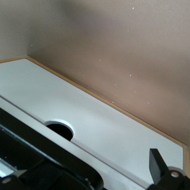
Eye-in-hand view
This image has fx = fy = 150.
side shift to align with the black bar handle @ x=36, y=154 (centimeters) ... left by 6
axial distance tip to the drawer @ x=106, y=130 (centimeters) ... 4
